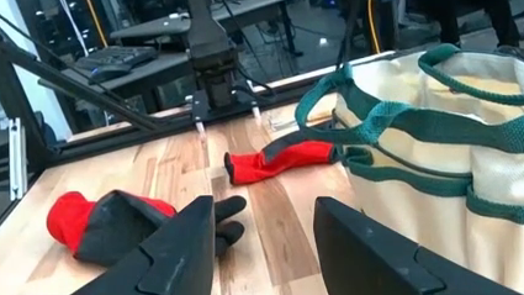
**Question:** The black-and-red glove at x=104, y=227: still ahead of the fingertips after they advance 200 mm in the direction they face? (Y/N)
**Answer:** Y

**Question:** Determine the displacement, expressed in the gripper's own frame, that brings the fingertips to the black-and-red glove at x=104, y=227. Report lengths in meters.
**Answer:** Left by 0.154 m / down by 0.188 m / forward by 0.286 m

